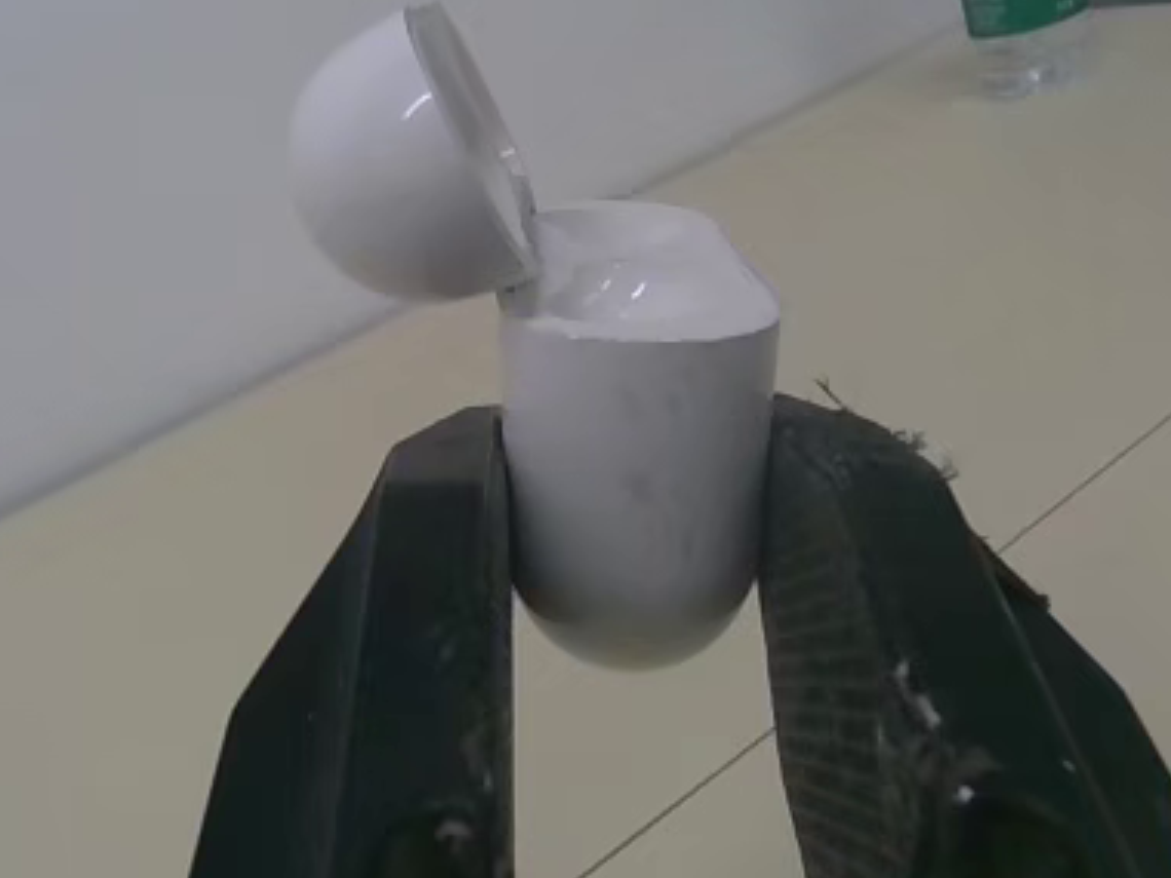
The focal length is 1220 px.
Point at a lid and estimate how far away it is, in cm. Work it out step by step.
Position in the image: (414, 195)
Edge pixels: (342, 47), (466, 295)
Size in the image = sqrt((466 - 342)^2 + (295 - 47)^2) = 277 px
Real size: about 1.9 cm
Depth = focal length * real size / size in the image = 1220 * 1.9 / 277 = 8.4 cm
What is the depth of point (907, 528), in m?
0.074
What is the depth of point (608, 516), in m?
0.084
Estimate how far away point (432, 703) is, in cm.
6.5
